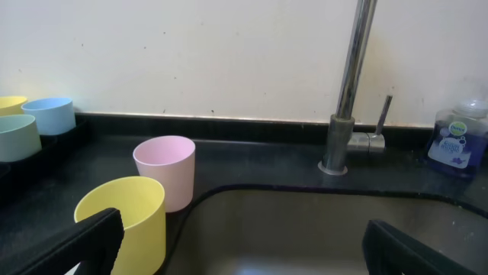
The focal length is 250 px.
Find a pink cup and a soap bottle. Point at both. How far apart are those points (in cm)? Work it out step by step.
Pink cup: pixel (163, 155), depth ≈ 35.4 cm
Soap bottle: pixel (456, 146), depth ≈ 40.6 cm
Gap in the image plane ≈ 46.3 cm
Depth gap = 40.6 - 35.4 = 5.2 cm
Total distance = √(gap in the image plane² + depth gap²) = √(46.3² + 5.2²) = 46.6 cm
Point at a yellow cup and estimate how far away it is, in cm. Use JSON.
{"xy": [133, 194], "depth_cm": 26.8}
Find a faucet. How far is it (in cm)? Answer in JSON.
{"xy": [345, 140], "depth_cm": 39.5}
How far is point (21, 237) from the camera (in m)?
0.296
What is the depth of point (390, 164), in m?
0.446
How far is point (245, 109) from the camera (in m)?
0.506
